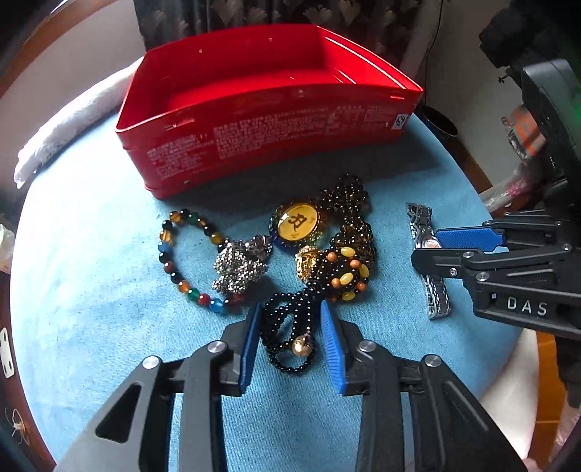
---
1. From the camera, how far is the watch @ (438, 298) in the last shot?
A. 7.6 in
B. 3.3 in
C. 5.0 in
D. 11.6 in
C
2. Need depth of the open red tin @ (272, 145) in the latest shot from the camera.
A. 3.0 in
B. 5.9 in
B
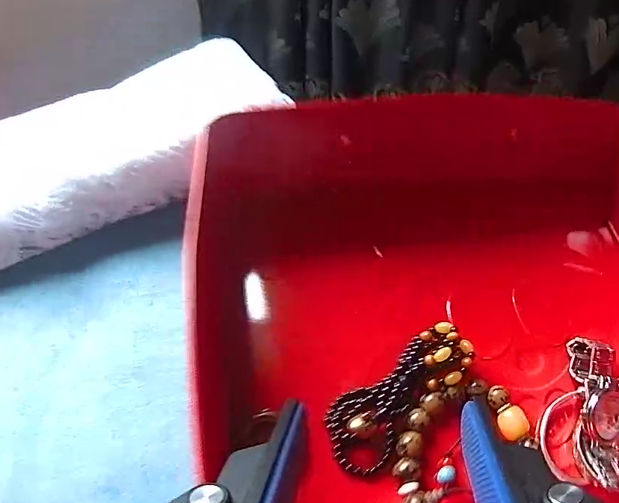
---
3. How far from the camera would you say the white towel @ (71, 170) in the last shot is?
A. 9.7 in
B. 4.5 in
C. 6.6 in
A
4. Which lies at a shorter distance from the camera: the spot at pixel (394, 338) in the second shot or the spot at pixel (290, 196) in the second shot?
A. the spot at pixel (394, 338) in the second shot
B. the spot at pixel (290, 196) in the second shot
A
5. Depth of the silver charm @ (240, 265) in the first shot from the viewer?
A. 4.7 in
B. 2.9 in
A
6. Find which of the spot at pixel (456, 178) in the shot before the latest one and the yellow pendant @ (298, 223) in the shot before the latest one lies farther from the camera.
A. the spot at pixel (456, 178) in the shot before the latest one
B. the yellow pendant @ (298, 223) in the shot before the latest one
A
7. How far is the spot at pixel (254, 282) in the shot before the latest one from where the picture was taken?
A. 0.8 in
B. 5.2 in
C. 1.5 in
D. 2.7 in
B
